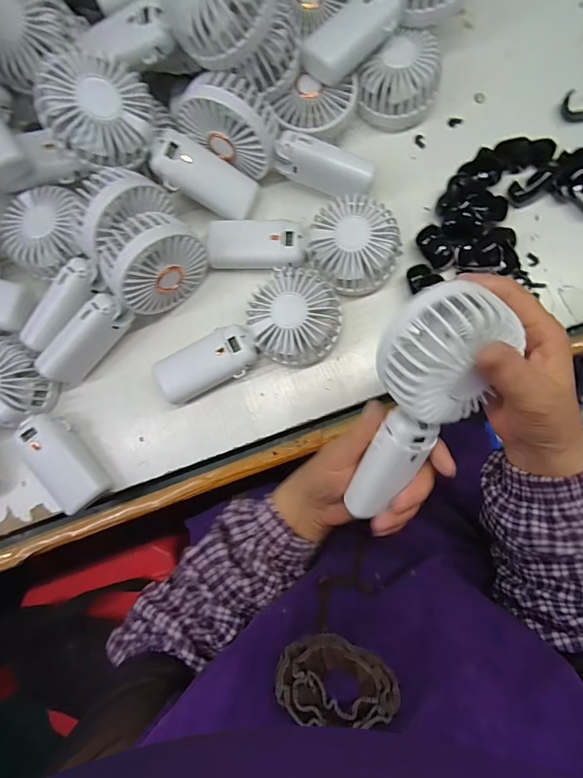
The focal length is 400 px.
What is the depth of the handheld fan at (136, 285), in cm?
35.6
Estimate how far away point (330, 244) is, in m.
0.36
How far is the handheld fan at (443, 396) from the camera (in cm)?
26.5
